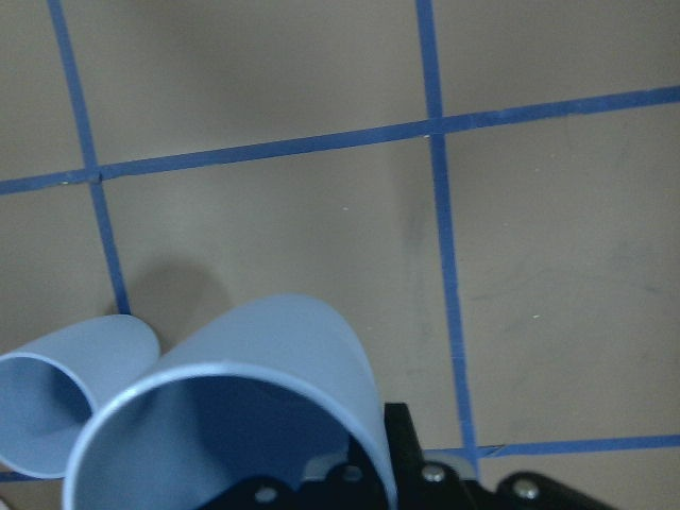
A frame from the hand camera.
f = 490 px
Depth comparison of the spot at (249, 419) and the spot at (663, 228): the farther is the spot at (663, 228).
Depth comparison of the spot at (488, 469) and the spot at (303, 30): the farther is the spot at (488, 469).
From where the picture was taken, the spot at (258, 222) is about 13.6 inches away.
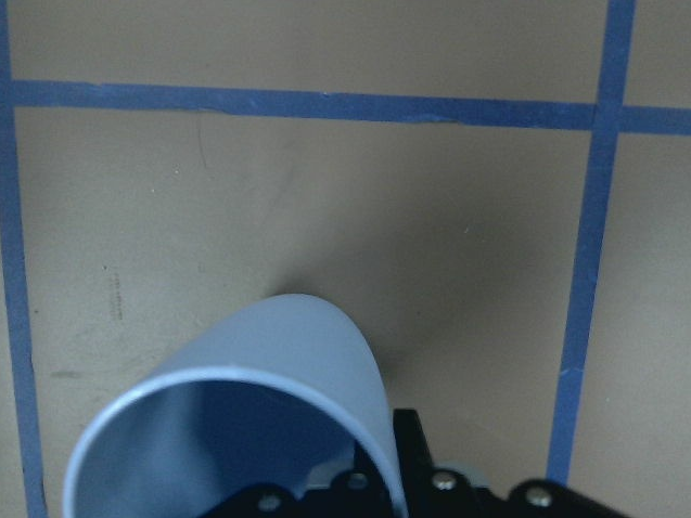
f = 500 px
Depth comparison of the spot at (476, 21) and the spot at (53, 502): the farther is the spot at (53, 502).
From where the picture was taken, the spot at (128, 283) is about 8.3 inches away.
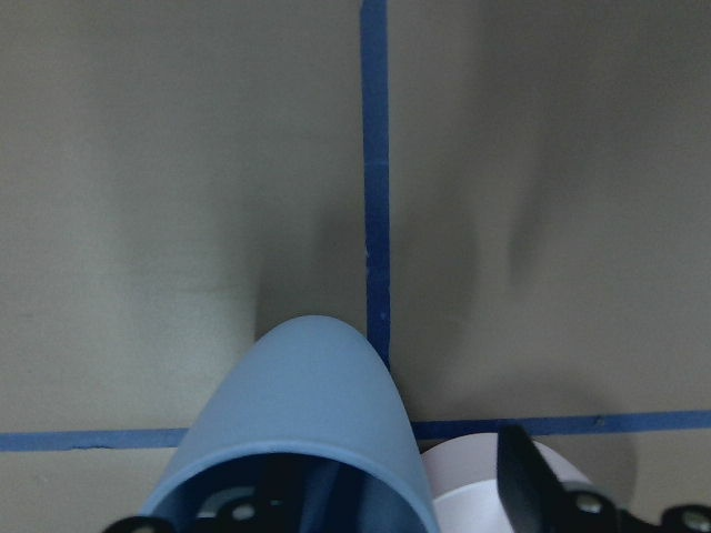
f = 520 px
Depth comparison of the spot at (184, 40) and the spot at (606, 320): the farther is the spot at (606, 320).
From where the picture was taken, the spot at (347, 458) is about 4.6 inches away.
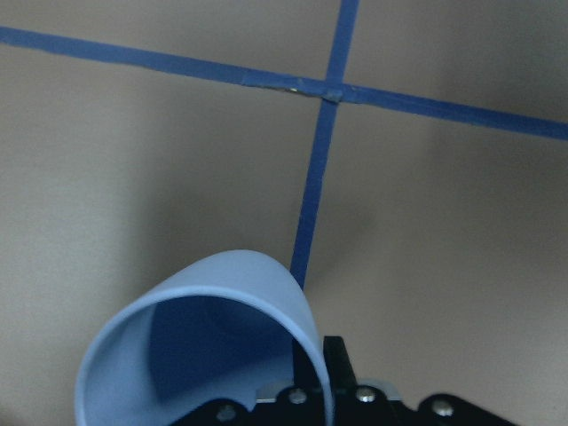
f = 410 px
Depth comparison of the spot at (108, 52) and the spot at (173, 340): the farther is the spot at (108, 52).
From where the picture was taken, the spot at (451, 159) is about 9.5 inches away.
